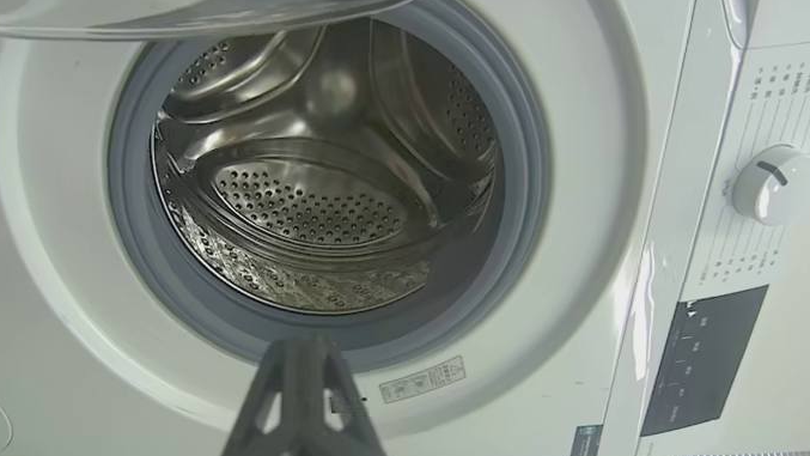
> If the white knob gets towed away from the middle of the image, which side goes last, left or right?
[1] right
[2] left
[2]
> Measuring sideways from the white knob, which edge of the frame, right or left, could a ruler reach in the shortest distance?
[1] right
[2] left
[1]
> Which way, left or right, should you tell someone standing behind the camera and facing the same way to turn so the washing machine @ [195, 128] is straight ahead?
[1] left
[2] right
[1]
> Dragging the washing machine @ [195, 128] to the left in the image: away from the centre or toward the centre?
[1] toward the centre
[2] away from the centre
[2]
